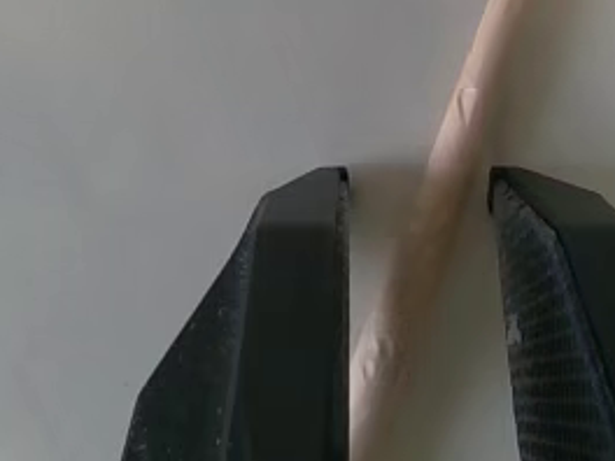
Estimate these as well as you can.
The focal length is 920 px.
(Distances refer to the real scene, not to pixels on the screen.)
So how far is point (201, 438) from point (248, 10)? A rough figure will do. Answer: 53 mm
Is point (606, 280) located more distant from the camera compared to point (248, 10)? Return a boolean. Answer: False
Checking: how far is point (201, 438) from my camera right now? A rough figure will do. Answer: 67 mm
